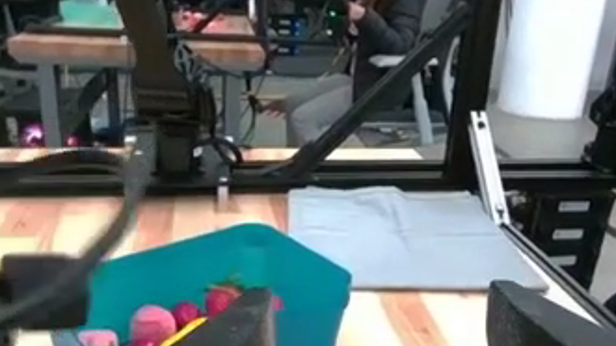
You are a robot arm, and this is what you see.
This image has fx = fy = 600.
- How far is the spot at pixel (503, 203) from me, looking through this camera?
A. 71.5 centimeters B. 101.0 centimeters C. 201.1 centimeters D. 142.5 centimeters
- A
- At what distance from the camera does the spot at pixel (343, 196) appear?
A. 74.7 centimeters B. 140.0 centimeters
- A
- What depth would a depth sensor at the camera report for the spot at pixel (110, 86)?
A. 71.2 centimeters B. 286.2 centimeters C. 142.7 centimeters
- B
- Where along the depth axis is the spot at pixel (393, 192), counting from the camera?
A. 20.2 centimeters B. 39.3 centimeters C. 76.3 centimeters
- C
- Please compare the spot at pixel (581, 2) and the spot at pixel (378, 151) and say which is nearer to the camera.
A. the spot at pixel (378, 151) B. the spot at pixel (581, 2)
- A
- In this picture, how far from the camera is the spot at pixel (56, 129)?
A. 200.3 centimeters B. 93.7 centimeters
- A
